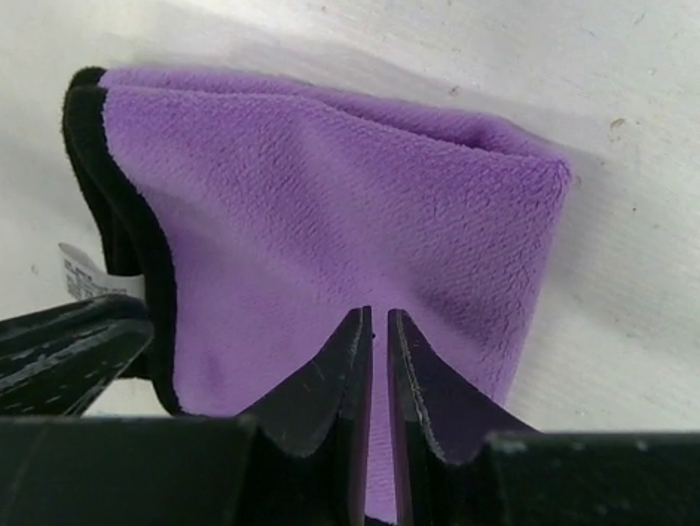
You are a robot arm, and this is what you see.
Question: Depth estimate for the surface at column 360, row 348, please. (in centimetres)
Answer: approx. 11.8 centimeters

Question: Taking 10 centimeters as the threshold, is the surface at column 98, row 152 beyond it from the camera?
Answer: yes

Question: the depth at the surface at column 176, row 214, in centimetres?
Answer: approx. 19.2 centimeters

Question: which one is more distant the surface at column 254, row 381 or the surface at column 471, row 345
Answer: the surface at column 254, row 381

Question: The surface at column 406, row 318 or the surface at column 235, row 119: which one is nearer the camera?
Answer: the surface at column 406, row 318

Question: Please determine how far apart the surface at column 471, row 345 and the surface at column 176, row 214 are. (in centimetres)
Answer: approx. 10.2 centimeters

